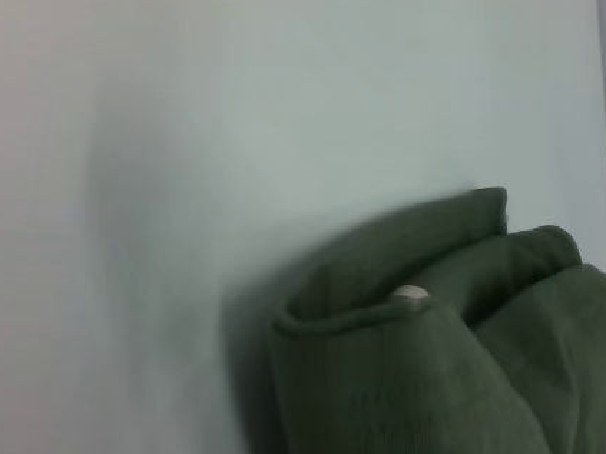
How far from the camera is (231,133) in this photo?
20.0 centimetres

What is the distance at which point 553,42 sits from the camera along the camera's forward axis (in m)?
0.600

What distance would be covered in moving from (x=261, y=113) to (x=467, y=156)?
0.176 meters

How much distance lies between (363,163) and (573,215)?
345mm

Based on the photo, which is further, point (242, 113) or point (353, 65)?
point (353, 65)

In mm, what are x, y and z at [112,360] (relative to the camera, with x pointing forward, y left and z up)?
(151, 33, -23)

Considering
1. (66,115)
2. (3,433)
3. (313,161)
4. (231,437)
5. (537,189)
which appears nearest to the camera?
(3,433)

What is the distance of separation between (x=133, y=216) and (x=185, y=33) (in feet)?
0.158

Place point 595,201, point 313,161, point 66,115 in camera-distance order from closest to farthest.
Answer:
point 66,115, point 313,161, point 595,201

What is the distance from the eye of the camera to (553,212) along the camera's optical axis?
516 millimetres

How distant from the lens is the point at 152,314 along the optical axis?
16.3 cm

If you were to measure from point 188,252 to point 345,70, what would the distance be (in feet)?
0.362

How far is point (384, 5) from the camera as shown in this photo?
1.006 ft

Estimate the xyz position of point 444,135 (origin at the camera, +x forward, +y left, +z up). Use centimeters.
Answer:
(34.6, -5.6, 3.6)

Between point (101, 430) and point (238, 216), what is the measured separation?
0.217ft

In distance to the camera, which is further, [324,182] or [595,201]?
[595,201]

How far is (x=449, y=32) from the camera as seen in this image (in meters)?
0.375

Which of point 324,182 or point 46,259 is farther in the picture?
point 324,182

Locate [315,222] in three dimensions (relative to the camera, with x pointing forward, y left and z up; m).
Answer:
(0.231, -0.003, 0.001)

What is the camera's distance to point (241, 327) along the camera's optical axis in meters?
0.190

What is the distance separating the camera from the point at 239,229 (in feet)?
0.644

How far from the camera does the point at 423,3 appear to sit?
346 mm

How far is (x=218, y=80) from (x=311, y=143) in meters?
0.045
